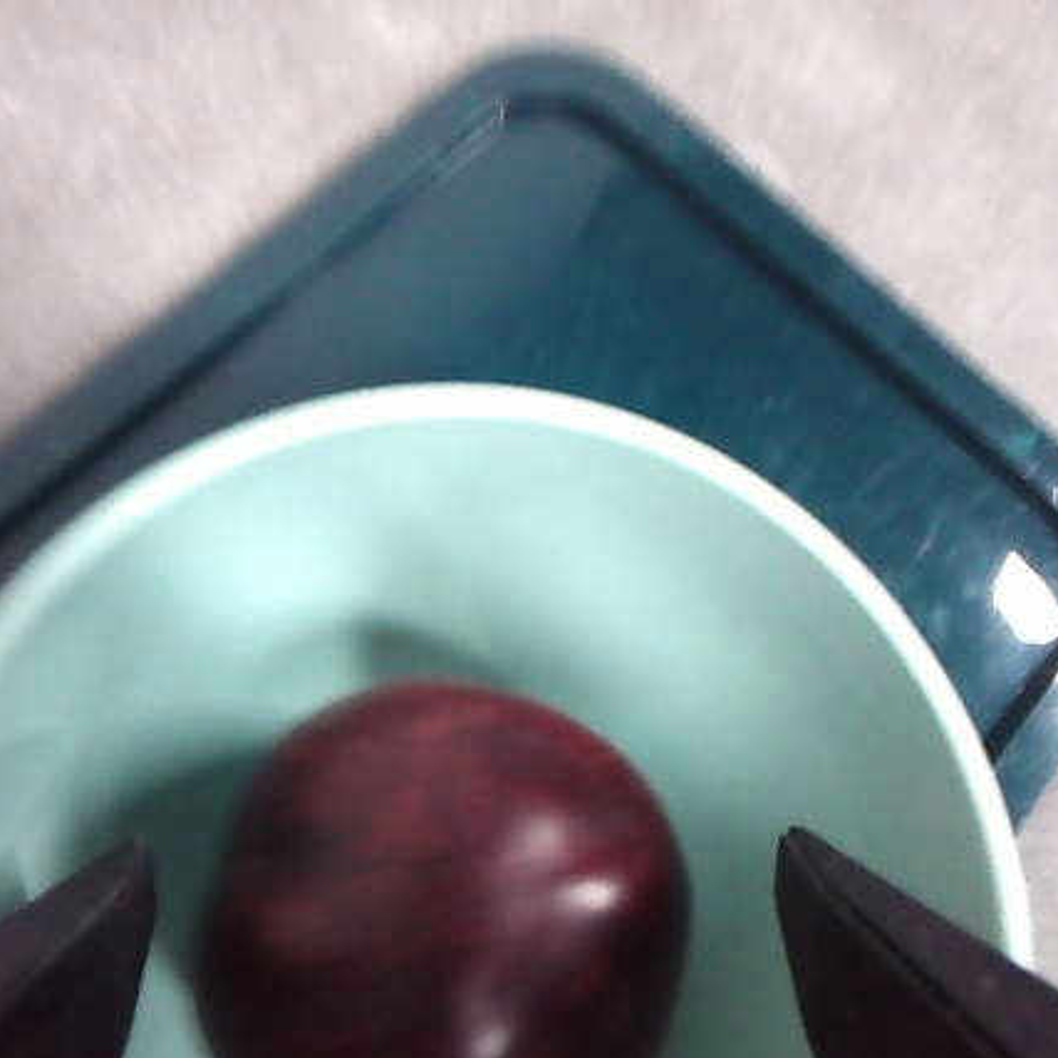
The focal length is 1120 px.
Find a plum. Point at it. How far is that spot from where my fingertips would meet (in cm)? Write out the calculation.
Where the fingertips would meet: at (478, 866), depth: about 12.3 cm
Plum: at (439, 932), depth: about 11.4 cm
Forward = object depth - fingertip depth = 11.4 - 12.3 = -0.9 cm
Right of the fingertips: about -0.4 cm
Down from the fingertips: about 0.4 cm
Straight-line distance = sqrt(forward^2 + right^2 + down^2) = sqrt((-0.9)^2 + (-0.4)^2 + 0.4^2) = 1.1 cm
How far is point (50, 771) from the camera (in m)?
0.136
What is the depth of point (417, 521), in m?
0.157
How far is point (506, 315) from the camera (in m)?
0.207
